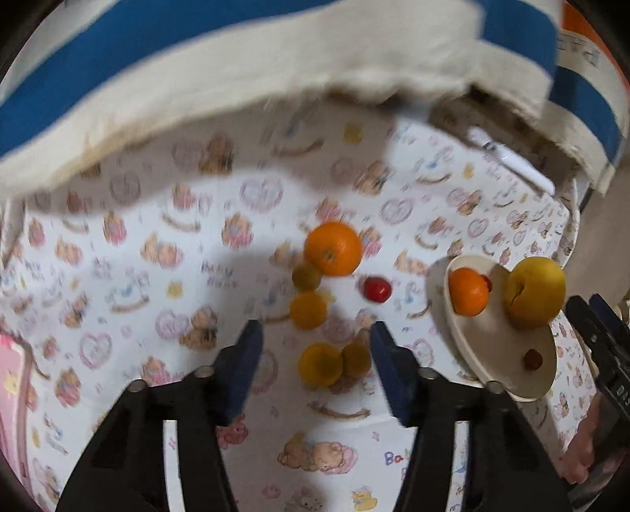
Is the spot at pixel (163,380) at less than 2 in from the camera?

no

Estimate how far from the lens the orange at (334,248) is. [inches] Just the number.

7.8

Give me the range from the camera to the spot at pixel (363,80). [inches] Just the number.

2.7

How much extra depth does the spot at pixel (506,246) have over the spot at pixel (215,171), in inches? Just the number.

4.9

